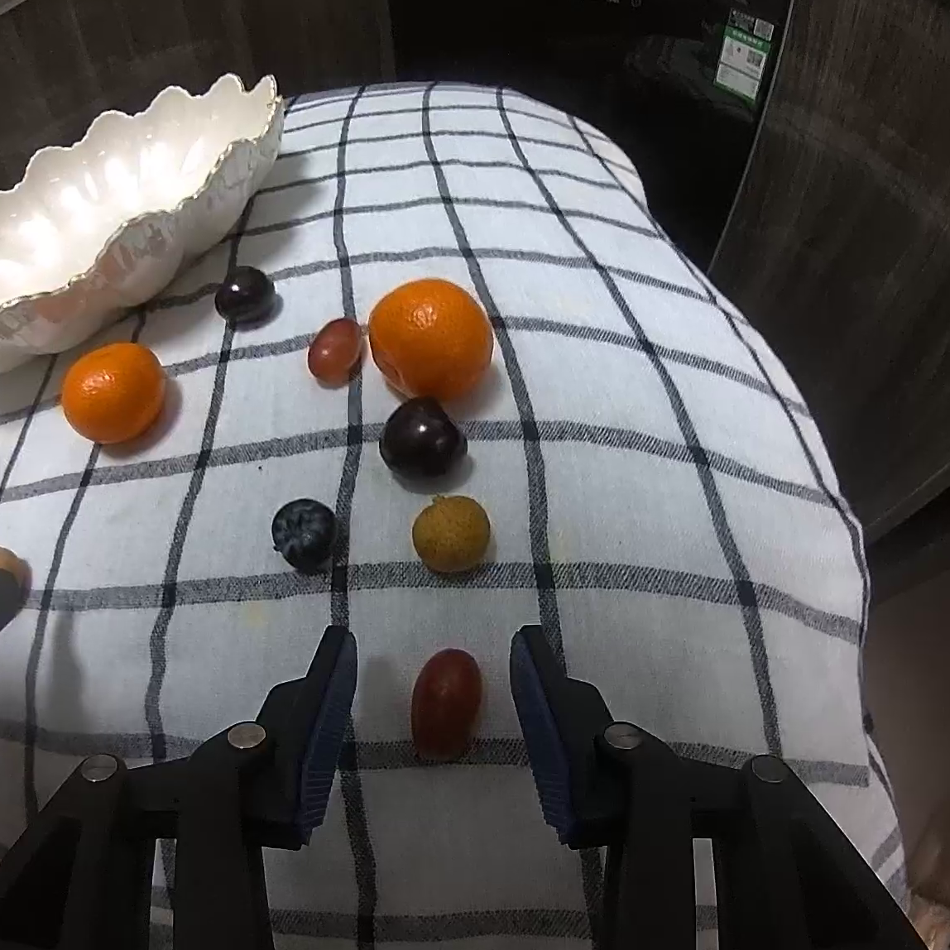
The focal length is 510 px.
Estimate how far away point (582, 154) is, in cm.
26.9
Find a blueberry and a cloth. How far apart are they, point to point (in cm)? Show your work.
Blueberry: at (303, 524), depth ≈ 15.1 cm
Cloth: at (653, 475), depth ≈ 15.8 cm
Difference in the image plane ≈ 11.3 cm
Depth difference = 15.8 - 15.1 = 0.7 cm
Straight-line distance = sqrt(difference in the image plane^2 + depth difference^2) = sqrt(11.3^2 + 0.7^2) = 11.3 cm
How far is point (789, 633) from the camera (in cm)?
12.1
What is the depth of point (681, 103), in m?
0.33
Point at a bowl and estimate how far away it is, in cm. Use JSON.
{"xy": [101, 221], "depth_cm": 28.3}
